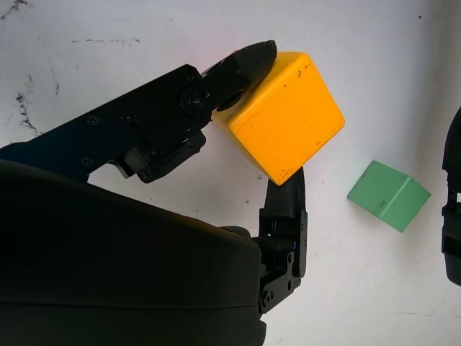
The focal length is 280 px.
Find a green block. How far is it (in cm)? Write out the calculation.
Location: (385, 191)
Edges: (375, 215), (403, 173)
Span in pixels = √((403 - 375)² + (215 - 173)²) = 50 px
Real span ≈ 4.7 cm
Distance = focal length × real span / span in pixels = 280 × 4.7 / 50 = 26.3 cm
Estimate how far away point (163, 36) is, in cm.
18.9
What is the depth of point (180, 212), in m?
0.245
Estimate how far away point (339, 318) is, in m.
0.398
